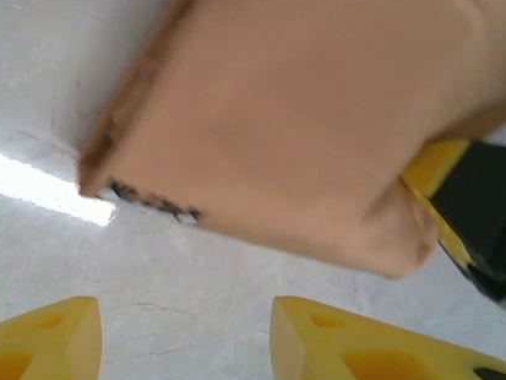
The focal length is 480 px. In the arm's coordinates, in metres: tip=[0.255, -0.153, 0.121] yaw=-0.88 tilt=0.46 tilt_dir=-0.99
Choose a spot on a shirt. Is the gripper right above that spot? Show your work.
Shirt: pixel (348, 65)
Where the gripper would land: (54, 114)
Offset right in the image ≈ 0.124 m
Offset up in the image ≈ 0.003 m
Image right, in the arm's axes = (cos(yaw), sin(yaw)) = (cos(-0.88), sin(-0.88)) = (0.637, -0.771)
Image up, in the arm's axes = (-sin(yaw), cos(yaw)) = (0.771, 0.637)
Move = offset right · image right + offset up · image up = 0.124 · (0.637, -0.771) + 0.003 · (0.771, 0.637) = (0.081, -0.094) m
Goal = tip + move = (0.255, -0.153) + (0.081, -0.094) = (0.336, -0.247) m
Length of the move = √(0.081² + (-0.094)²) = 0.124 m
Lined up (within 0.02 m)? 0.124 ≥ 0.02, so no
